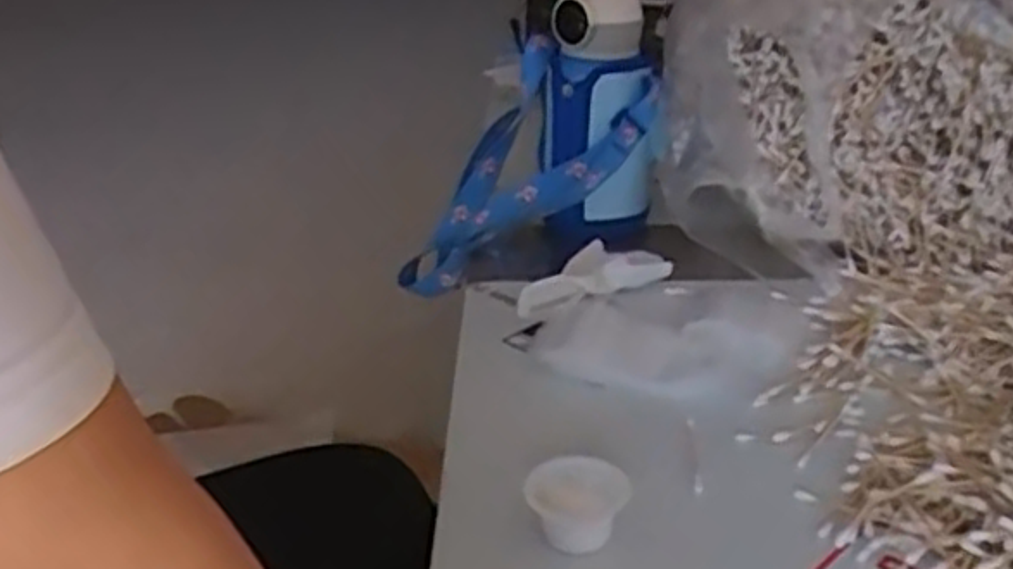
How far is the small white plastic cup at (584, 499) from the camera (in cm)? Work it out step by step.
Edge pixels: (523, 492), (632, 492)
Real size ~ 5.7 cm
Size in the image = 632 - 523 = 109 px
Focal length ~ 1040 px
Depth = focal length * real size / size in the image = 1040 * 5.7 / 109 = 54.4 cm
